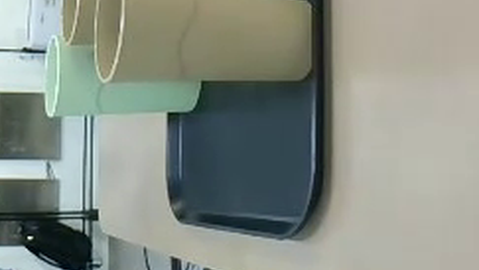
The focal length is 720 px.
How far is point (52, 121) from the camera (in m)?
4.336
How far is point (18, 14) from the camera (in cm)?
422.8
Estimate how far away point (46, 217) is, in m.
4.243
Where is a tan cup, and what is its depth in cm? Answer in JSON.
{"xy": [168, 26], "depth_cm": 47.7}
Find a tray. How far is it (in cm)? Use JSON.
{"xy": [247, 150], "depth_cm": 65.9}
